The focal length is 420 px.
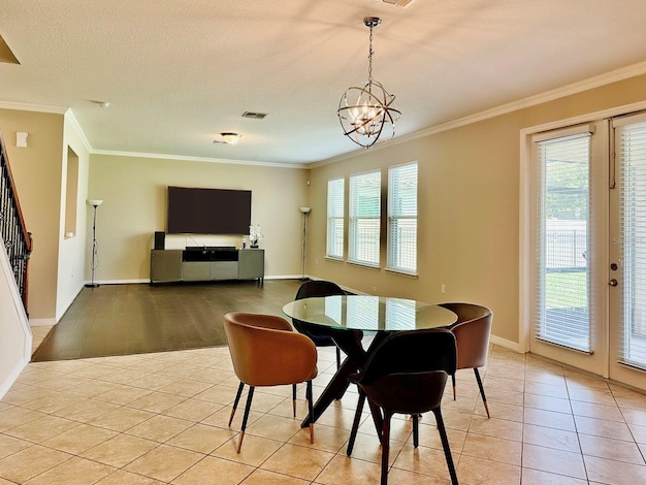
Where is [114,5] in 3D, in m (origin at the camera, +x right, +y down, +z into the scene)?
(-1.29, -1.46, 2.61)

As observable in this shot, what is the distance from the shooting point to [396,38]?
117 inches

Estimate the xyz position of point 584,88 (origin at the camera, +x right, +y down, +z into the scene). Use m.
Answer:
(2.29, -1.35, 3.72)

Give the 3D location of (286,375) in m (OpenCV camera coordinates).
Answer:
(-0.21, 0.75, 2.39)

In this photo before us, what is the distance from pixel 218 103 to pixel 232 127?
117 cm

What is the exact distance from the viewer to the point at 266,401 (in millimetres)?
3020

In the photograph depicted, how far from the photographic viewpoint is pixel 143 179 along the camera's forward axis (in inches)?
330

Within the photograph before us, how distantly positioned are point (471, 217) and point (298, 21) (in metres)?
3.14

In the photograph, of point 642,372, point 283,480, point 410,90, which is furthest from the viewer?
point 410,90

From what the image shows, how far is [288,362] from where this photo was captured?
94.1 inches

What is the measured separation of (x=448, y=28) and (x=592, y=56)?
125 centimetres

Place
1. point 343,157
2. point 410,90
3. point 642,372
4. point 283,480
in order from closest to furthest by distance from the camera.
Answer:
point 283,480 < point 642,372 < point 410,90 < point 343,157

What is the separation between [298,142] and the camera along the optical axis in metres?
6.91

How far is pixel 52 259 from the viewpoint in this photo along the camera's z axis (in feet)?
16.3

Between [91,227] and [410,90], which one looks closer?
[410,90]

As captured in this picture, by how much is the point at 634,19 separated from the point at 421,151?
3.30 meters

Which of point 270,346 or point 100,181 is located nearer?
point 270,346

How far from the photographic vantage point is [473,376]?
11.8 ft

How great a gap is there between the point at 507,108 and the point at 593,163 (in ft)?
3.84

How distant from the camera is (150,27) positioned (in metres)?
2.89

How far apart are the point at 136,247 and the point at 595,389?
7775 millimetres

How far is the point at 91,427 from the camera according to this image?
256 centimetres
